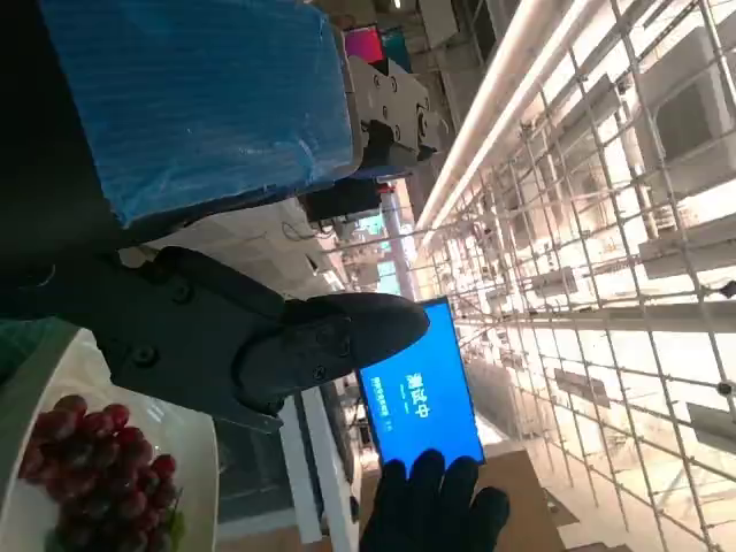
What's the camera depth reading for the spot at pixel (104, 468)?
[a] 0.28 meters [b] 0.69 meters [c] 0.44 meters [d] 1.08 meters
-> [a]
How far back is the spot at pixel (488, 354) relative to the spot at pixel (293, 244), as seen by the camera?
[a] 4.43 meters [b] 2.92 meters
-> [b]
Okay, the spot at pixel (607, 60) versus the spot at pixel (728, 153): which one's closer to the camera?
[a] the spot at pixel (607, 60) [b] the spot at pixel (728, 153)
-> [b]
